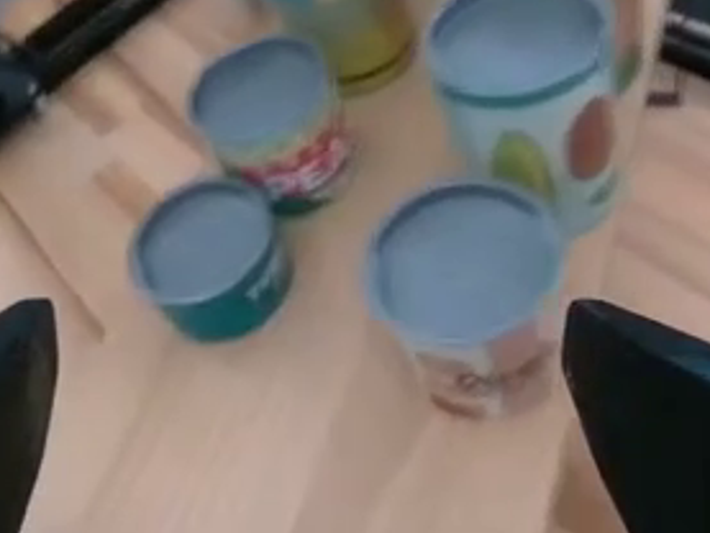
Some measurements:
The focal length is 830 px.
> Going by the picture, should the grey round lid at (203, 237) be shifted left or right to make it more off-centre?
Left.
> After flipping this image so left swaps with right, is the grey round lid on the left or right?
Right.
